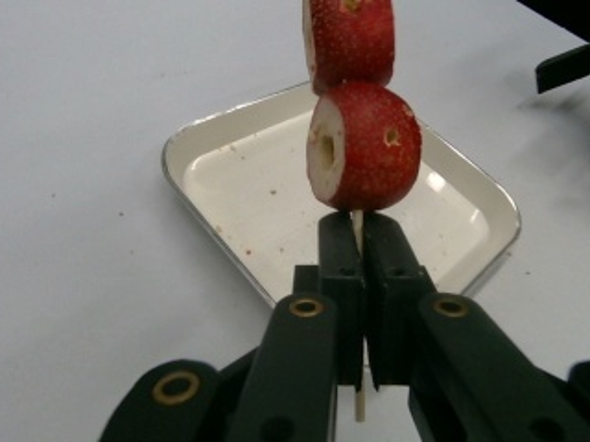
the spot at (251, 231) depth from viewpoint:
194mm
the shallow white tray located at (220, 151) depth from viewpoint:
222mm
